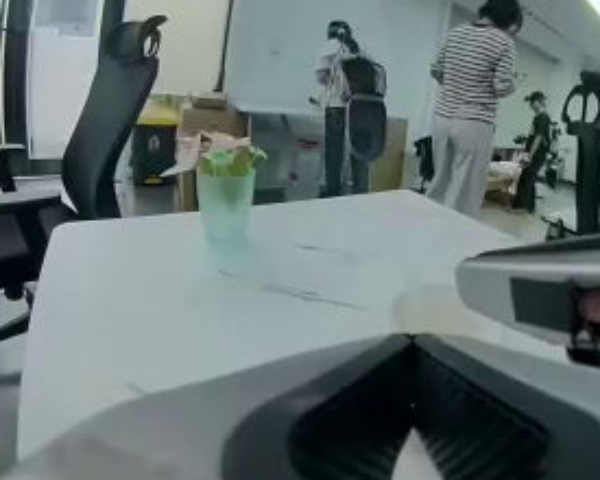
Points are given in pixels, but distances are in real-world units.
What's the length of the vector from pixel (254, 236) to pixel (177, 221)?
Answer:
about 0.126m
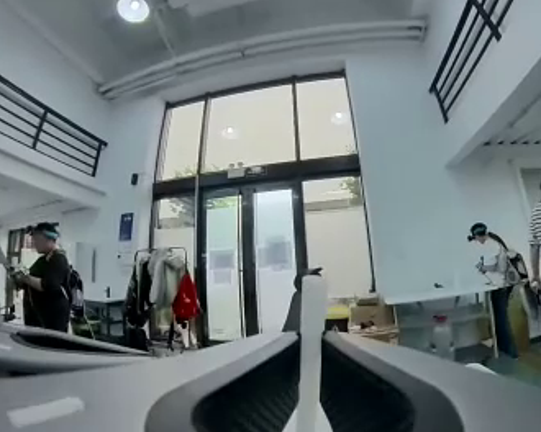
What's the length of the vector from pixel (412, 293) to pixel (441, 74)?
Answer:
about 2.937m
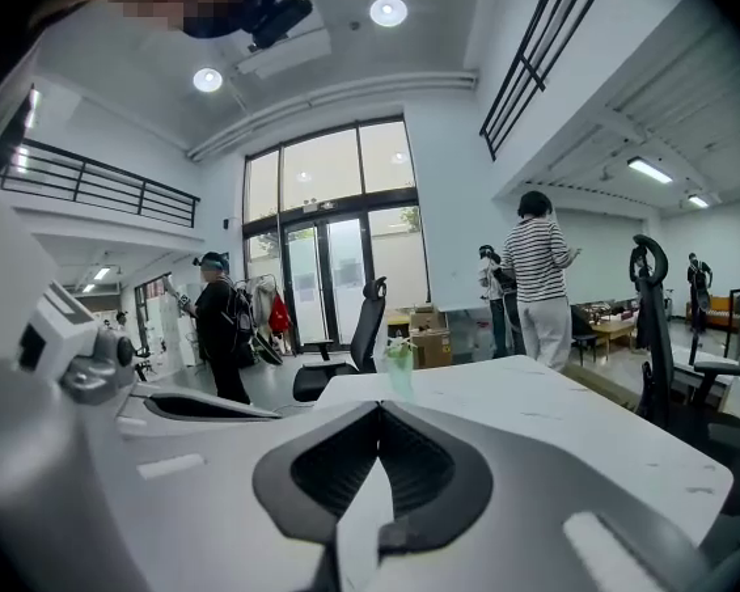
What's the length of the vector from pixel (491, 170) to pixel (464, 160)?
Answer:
about 0.518m
